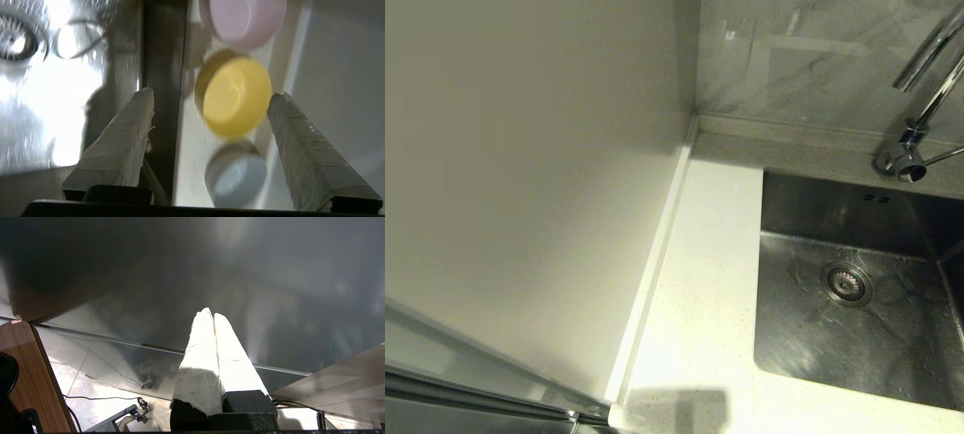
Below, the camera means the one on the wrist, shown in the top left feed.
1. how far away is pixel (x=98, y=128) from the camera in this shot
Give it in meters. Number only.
0.463
